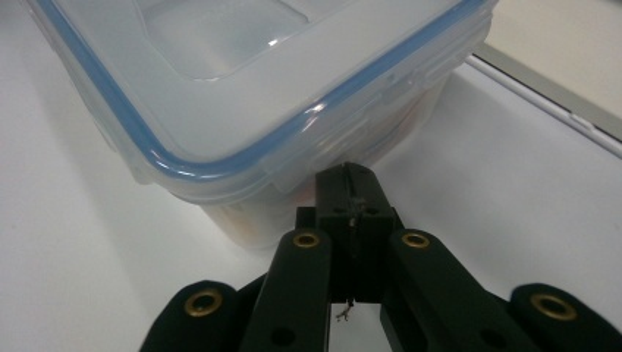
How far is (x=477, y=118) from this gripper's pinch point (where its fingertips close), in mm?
92

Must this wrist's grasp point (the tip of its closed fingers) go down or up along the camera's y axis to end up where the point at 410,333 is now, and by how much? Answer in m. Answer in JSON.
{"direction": "down", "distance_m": 0.026}

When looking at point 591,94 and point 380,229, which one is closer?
point 380,229

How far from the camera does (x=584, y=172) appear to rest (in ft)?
0.45

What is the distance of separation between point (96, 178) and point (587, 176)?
0.725ft

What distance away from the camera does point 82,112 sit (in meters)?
0.17

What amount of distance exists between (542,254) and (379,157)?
7.3cm

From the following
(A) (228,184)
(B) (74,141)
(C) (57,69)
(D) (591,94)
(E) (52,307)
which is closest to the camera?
(A) (228,184)

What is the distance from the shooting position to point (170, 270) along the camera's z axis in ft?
0.41

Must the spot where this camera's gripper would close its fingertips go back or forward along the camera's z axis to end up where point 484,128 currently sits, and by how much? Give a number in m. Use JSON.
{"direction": "forward", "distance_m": 0.040}

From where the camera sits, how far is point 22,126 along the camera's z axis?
16.7cm

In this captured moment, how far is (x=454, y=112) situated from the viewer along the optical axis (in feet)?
0.52

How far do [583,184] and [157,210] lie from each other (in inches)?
7.24

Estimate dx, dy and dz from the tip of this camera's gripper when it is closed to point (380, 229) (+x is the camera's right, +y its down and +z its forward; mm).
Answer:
(7, 6, -41)

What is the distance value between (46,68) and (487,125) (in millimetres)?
251

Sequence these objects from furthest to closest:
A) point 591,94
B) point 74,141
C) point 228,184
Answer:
point 74,141 > point 591,94 > point 228,184

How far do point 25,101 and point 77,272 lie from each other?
115mm

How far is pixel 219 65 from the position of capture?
18.4cm

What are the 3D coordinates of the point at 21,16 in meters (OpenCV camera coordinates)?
(-0.198, -0.109, 0.218)

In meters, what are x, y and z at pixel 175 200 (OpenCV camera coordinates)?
(-0.060, 0.011, 0.142)

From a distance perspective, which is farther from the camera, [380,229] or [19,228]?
[19,228]

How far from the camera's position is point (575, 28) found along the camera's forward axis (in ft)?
0.53

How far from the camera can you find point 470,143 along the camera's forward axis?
149 mm

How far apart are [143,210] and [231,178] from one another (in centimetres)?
9.5

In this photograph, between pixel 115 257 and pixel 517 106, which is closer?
pixel 115 257

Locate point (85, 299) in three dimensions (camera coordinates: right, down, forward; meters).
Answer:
(-0.086, 0.048, 0.121)

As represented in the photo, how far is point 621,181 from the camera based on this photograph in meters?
0.14
